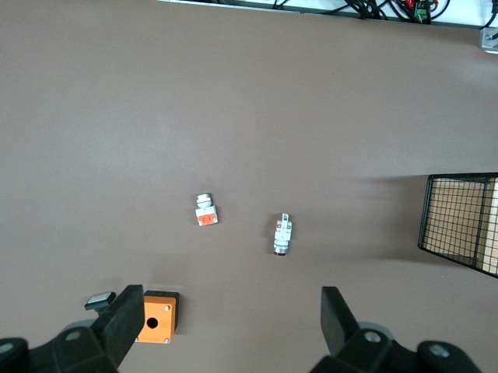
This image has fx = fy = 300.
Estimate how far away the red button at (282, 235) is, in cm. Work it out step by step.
Actual size ≈ 8.5 cm
Edge pixels: (280, 255), (285, 213)
Size in pixels = √((285 - 280)² + (255 - 213)²) = 42 px
Depth = focal length × actual size / size in pixels = 300 × 8.5 / 42 = 60.7 cm
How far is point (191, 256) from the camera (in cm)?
63.0
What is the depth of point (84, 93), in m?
0.612
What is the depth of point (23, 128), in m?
0.613
